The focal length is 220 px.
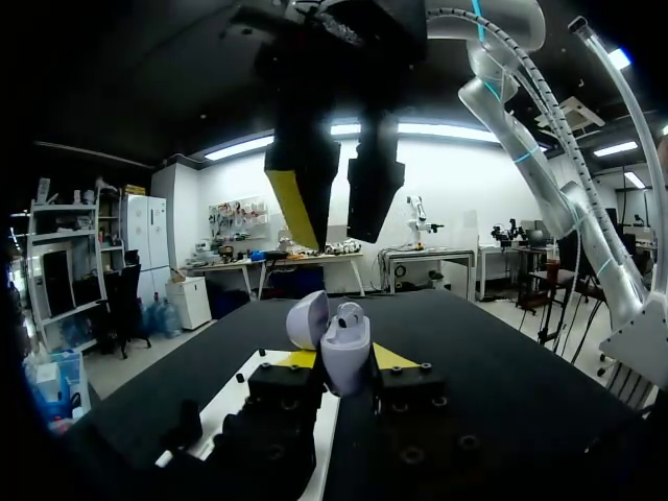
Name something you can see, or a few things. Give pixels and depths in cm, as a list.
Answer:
- open lavender earbud case (342,342): 9.9 cm

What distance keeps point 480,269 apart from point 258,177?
3.69 metres

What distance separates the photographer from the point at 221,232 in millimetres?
3169

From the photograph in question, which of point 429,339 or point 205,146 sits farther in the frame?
point 205,146

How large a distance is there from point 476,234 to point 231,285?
11.828 feet

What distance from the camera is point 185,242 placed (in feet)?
9.41

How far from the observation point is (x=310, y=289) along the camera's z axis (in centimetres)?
285.9

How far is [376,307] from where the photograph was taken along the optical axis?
1.935ft

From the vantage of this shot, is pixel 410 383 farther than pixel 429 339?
No

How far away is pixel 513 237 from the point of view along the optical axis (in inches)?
97.58

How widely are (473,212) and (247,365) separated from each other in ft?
10.20

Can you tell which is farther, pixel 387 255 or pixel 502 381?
pixel 387 255

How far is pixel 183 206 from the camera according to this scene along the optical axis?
2.82m

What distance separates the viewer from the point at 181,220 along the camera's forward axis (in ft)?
9.07

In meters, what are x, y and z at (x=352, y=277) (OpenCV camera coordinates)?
(0.041, 0.207, 3.168)

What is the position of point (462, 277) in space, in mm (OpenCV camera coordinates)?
(1719, 219, 3027)

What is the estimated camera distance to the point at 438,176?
2987 mm

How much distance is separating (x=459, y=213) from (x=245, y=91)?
12.244 feet
